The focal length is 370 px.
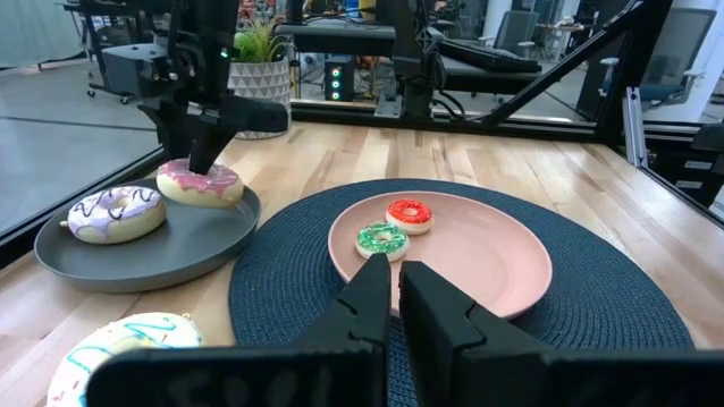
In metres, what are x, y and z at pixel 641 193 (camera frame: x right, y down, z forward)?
(0.419, -0.015, 0.541)

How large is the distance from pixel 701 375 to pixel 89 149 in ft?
11.461

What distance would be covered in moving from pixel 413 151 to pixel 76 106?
420.1 centimetres

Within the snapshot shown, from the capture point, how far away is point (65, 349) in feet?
0.876

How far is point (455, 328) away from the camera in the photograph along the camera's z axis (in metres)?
0.063

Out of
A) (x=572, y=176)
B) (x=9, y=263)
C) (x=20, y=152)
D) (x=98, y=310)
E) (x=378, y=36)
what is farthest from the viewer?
(x=20, y=152)

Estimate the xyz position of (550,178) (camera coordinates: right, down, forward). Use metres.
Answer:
(0.298, -0.039, 0.574)

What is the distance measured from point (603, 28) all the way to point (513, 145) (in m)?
0.278

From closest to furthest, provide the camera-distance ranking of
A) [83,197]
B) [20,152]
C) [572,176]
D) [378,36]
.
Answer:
[83,197] → [572,176] → [378,36] → [20,152]

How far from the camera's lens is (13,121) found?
3.148m

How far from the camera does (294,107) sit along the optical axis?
2.695 feet

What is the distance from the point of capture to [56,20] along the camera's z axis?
4.475 m

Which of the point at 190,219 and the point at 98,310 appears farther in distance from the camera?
the point at 190,219

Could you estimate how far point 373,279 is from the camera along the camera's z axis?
86 millimetres

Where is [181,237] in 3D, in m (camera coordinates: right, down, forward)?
(-0.192, 0.036, 0.389)

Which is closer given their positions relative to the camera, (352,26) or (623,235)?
(623,235)

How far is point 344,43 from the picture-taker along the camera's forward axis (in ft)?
3.684

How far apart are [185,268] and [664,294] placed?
437 mm

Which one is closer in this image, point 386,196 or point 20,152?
point 386,196

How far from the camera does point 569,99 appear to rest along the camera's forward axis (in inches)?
155.90

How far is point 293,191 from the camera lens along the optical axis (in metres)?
0.509

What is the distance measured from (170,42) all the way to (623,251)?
0.509 metres

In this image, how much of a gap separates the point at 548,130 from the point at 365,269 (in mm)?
781
